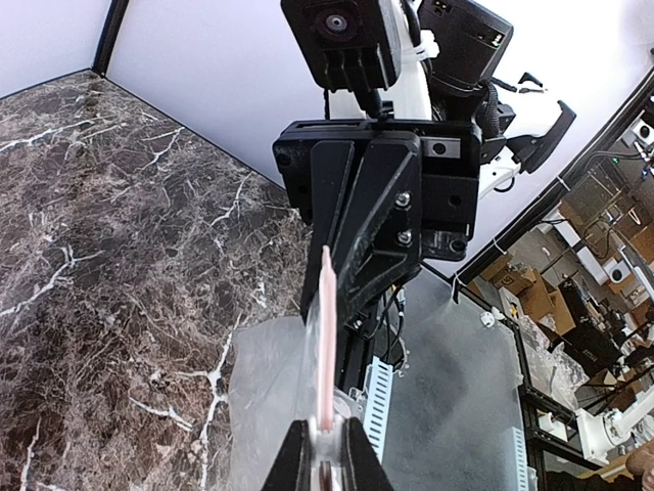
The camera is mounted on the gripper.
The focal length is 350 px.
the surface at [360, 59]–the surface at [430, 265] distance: 74 cm
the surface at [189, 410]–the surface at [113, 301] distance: 15 cm
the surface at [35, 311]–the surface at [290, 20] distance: 37 cm
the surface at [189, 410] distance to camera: 32 cm
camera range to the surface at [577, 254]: 61 cm
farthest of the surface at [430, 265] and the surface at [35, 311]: the surface at [430, 265]
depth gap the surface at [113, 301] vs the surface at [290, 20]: 24 cm
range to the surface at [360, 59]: 12 cm
